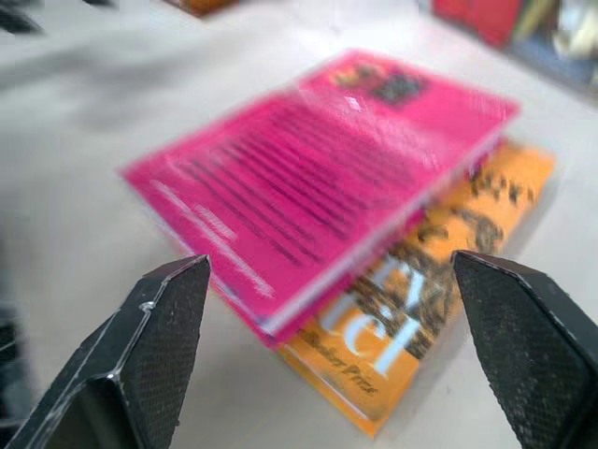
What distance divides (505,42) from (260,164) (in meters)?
0.350

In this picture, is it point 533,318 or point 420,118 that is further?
point 420,118

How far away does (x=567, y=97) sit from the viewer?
1.223 feet

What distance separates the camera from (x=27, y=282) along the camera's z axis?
259 mm

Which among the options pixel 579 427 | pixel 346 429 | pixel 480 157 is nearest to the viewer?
pixel 579 427

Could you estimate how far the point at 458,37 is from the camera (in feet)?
1.466

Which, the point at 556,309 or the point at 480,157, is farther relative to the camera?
the point at 480,157

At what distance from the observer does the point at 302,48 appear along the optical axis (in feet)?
1.438

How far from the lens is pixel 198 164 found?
255mm

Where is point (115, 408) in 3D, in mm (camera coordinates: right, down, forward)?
(-29, 30, 59)

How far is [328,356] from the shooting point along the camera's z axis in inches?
7.96

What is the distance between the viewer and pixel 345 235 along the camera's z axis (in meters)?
0.209

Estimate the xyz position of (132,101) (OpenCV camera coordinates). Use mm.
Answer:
(-170, -129, 384)

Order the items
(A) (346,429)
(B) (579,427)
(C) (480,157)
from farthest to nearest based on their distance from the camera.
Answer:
(C) (480,157), (A) (346,429), (B) (579,427)

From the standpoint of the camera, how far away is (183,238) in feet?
0.700

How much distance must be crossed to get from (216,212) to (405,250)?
0.124 m

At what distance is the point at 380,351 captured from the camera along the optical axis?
20.4cm

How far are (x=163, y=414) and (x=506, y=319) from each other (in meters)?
0.072

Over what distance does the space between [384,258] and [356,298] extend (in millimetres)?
35

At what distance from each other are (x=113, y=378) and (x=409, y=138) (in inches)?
9.48

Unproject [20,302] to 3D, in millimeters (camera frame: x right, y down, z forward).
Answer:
(-188, 54, 250)

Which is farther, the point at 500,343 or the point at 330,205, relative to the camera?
the point at 330,205
